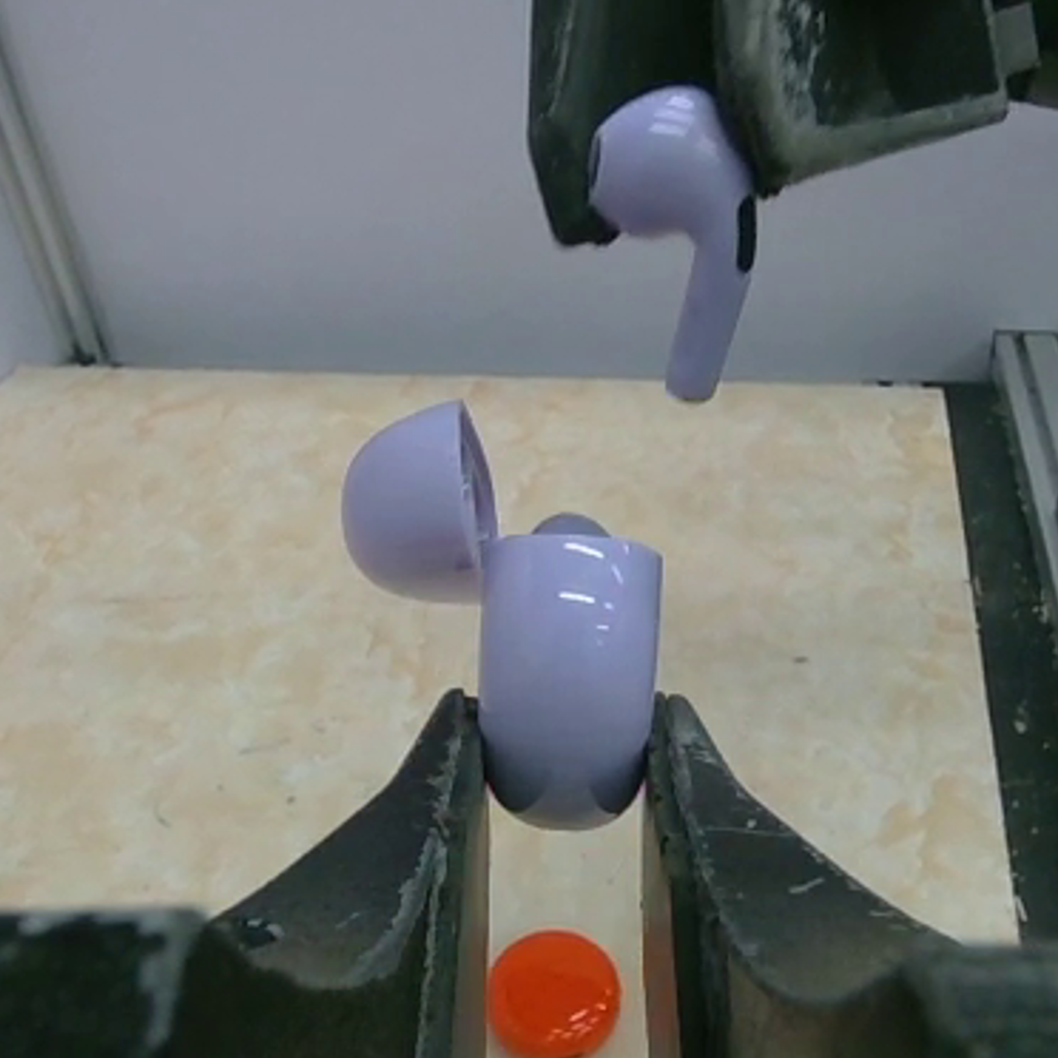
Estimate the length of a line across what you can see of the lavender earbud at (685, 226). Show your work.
Real span ~ 2.7 cm
Opposite edges: (633, 100), (732, 339)
Span in the image = sqrt((732 - 633)**2 + (339 - 100)**2) = 259 px
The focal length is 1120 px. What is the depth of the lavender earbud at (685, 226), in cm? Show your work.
Distance from the camera = focal length * real span / span in the image = 1120 * 2.7 / 259 = 11.7 cm
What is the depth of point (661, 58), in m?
0.127
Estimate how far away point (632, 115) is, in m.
0.110
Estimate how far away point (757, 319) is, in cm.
82.2
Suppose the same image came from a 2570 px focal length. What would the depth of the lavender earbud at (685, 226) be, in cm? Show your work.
Distance from the camera = focal length * real span / span in the image = 2570 * 2.7 / 259 = 26.8 cm
